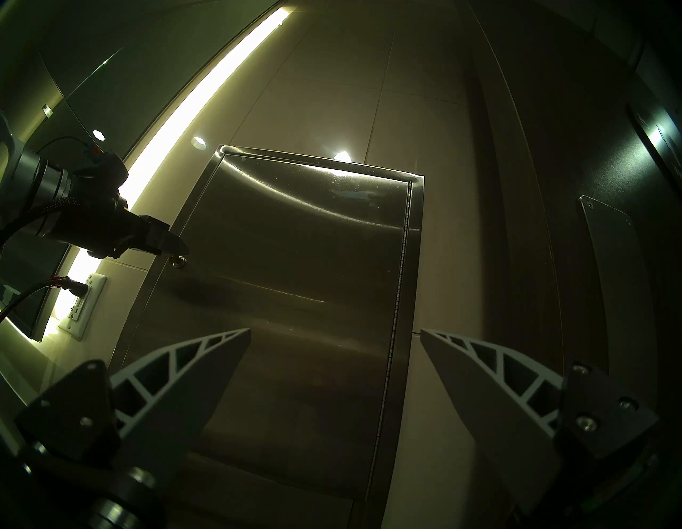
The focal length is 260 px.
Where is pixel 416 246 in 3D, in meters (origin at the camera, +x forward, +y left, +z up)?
(0.430, -0.134, 0.026)

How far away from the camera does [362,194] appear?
1.560 ft

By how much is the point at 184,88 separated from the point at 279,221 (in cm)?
46.0

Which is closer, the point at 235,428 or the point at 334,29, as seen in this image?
the point at 235,428

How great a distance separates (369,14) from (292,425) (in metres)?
1.349

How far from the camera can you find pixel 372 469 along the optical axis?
0.295 metres

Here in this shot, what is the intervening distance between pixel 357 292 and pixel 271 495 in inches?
11.55

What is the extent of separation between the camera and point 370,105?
0.598 metres

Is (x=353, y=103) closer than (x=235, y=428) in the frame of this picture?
No

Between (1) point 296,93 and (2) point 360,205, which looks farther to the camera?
(1) point 296,93

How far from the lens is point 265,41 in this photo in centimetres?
76.4

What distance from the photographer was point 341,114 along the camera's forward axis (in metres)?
0.581

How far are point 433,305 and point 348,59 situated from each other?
74.1 cm

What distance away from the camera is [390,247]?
0.429m

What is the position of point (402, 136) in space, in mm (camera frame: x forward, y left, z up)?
(550, -145, 276)

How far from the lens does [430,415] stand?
32.7cm

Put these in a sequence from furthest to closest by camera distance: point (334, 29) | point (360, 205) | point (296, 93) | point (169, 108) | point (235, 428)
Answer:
point (334, 29) > point (296, 93) > point (169, 108) > point (360, 205) > point (235, 428)

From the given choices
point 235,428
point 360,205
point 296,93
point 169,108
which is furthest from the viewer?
point 296,93

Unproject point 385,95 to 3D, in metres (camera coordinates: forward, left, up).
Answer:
(0.617, -0.124, 0.422)

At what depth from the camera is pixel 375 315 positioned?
14.98 inches

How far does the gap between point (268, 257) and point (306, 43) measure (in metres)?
0.779

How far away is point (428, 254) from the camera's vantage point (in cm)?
43.0

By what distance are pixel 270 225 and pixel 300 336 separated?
198mm
